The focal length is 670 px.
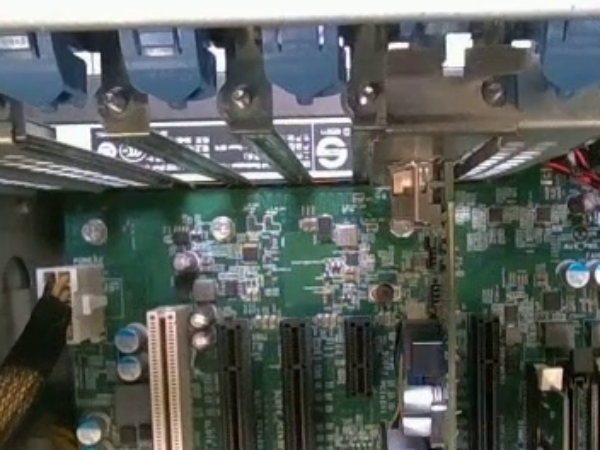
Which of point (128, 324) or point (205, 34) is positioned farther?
point (128, 324)

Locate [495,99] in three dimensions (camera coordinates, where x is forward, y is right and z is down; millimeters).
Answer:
(110, 32, -20)

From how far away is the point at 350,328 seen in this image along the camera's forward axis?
21.0 centimetres

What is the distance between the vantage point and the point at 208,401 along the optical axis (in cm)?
22.2

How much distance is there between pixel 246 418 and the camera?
0.715ft

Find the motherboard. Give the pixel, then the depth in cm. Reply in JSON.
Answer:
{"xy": [299, 270], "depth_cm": 22.1}

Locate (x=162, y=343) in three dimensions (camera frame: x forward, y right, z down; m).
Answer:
(0.211, -0.042, 0.037)

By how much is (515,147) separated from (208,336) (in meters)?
0.122

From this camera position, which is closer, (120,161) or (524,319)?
(120,161)

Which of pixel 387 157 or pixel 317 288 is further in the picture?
pixel 317 288

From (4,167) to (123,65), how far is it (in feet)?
0.177

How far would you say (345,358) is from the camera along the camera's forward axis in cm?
21.9

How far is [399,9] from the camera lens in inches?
2.73

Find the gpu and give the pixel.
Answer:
(423,386)

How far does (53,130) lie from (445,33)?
0.071 m

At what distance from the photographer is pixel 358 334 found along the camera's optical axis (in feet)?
0.689

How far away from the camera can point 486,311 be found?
216 mm

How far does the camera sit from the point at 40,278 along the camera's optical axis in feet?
0.667
